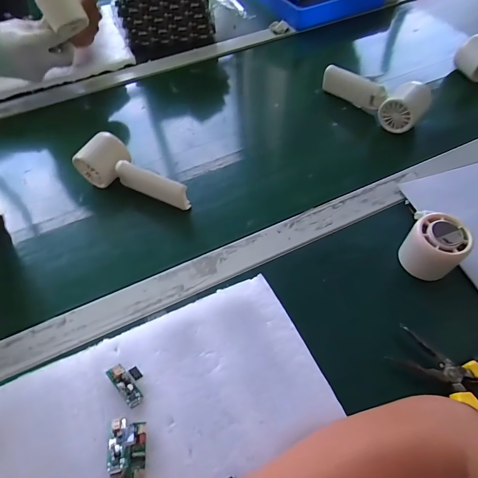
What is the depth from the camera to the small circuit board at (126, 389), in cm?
28.7
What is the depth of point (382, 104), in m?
0.491
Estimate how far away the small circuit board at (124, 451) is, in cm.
25.7
